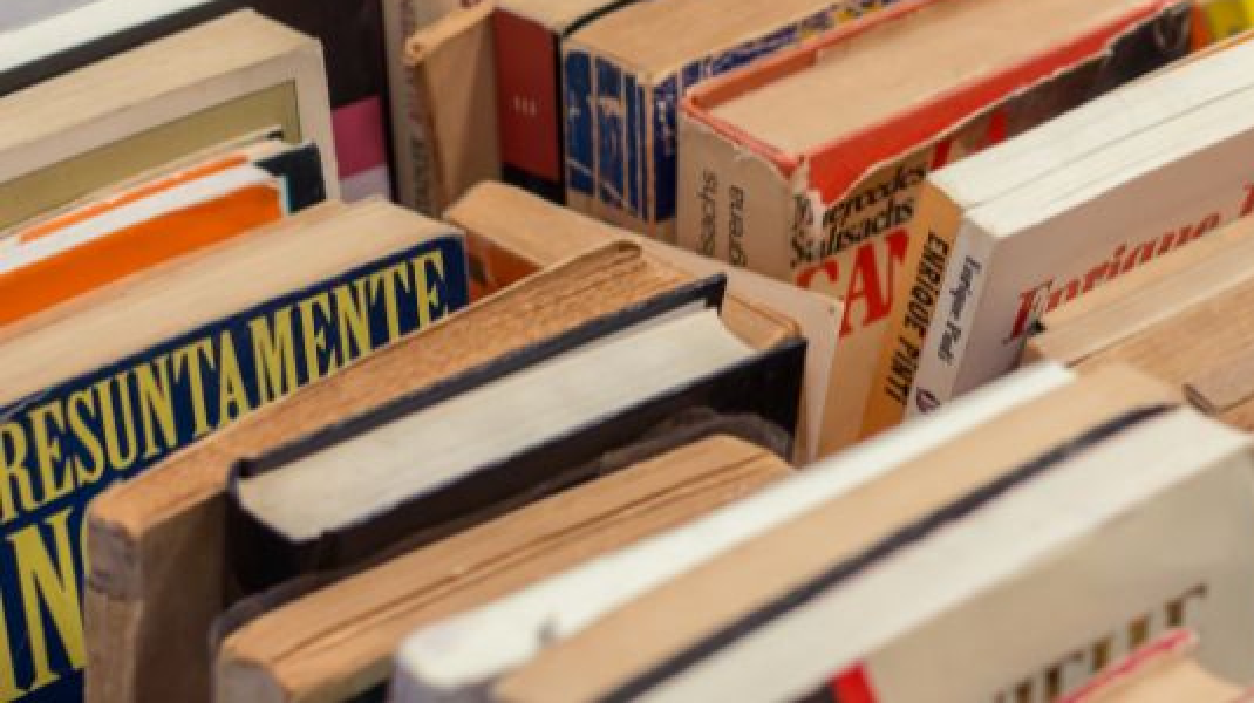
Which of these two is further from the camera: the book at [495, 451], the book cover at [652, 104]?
The more distant is the book cover.
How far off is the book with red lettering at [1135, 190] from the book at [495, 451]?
Looks like 16.6 cm.
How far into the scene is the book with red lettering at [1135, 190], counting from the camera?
I'd say 76.8 cm.
